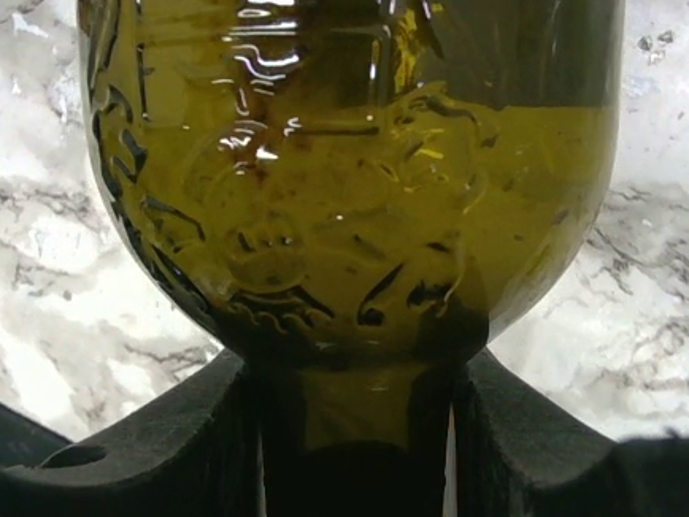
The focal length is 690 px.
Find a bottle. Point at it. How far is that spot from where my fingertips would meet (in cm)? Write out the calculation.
Where the fingertips would meet: pixel (366, 323), depth: about 14.9 cm
Bottle: pixel (351, 5), depth: about 8.3 cm
Forward = object depth - fingertip depth = 8.3 - 14.9 = -6.6 cm
Right of the fingertips: about 0.0 cm
Down from the fingertips: about -4.7 cm
Distance = sqrt(forward^2 + right^2 + down^2) = sqrt((-6.6)^2 + 0.0^2 + (-4.7)^2) = 8.1 cm
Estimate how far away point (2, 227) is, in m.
0.308
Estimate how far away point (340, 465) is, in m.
0.108
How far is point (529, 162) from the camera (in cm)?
9.5
